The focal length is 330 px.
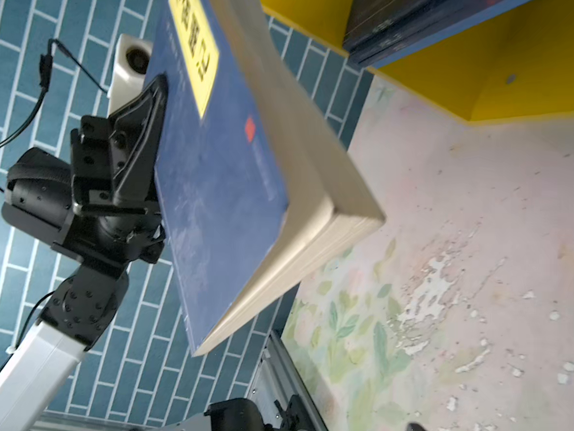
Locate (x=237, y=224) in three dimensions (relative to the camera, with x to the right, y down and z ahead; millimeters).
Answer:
(-18, 4, 117)

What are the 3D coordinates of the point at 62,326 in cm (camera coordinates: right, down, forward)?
(-21.1, 9.8, 28.8)

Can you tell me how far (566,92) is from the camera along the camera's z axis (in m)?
0.294

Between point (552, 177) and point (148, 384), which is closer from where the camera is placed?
point (552, 177)

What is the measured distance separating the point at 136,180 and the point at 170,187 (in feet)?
0.142

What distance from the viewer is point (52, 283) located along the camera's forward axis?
1.946ft

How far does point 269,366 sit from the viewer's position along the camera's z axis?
67.3 centimetres

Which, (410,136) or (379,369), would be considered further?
(410,136)

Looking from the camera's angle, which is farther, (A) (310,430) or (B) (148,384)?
(B) (148,384)

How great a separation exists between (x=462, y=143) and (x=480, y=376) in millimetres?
234

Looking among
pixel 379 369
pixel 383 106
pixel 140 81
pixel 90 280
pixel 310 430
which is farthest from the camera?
pixel 383 106

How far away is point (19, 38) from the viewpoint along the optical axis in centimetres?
54.4

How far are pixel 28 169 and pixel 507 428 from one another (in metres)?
0.427

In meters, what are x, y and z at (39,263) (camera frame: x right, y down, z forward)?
(-0.463, 0.086, 0.583)

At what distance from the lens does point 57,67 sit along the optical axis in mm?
564

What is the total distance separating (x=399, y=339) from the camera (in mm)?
371

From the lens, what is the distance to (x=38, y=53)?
1.817ft

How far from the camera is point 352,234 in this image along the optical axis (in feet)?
0.351

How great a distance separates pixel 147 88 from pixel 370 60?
0.203 m

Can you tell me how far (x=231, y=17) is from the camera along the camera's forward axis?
0.134 metres

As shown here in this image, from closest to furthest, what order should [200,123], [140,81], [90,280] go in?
[200,123] → [140,81] → [90,280]

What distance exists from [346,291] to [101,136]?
15.23 inches

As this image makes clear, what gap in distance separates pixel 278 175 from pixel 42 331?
31.5 centimetres
